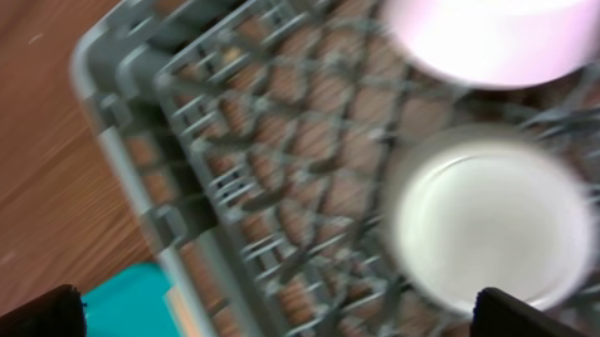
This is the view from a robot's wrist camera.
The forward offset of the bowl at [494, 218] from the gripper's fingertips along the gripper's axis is 11.1 cm.
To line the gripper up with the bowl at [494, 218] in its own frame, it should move 11.5 cm to the right and 4.6 cm down.
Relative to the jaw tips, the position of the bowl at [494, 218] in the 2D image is higher.
